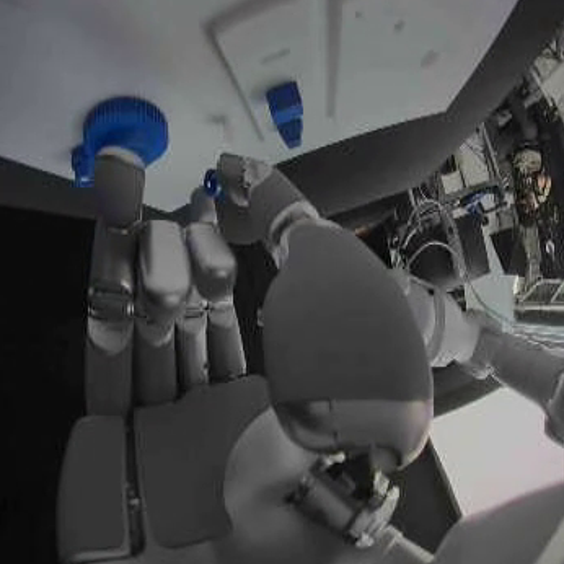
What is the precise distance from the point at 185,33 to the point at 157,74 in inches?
1.08

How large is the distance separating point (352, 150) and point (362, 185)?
0.581 ft

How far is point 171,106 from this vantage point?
0.111m

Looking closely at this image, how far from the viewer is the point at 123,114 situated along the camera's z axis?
0.289 ft

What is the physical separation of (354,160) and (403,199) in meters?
1.085

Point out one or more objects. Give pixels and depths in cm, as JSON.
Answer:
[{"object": "blue gear", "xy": [119, 127], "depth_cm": 9.4}]

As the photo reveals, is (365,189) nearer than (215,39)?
No

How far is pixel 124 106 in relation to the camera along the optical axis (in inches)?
3.46

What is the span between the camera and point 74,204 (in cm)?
16.2

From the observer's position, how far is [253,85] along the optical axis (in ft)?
0.380

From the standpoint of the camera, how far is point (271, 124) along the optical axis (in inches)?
6.23

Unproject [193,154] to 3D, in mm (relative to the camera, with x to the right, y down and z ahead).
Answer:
(-79, -92, 170)

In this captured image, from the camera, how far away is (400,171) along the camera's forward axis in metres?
0.412

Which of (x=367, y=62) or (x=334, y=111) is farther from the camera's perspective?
(x=334, y=111)

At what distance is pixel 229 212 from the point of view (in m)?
0.373

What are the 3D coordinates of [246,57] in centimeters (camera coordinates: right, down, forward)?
(-1.6, -10.1, 9.5)

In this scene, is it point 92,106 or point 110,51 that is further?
point 92,106

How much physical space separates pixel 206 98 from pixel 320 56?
7.9 cm
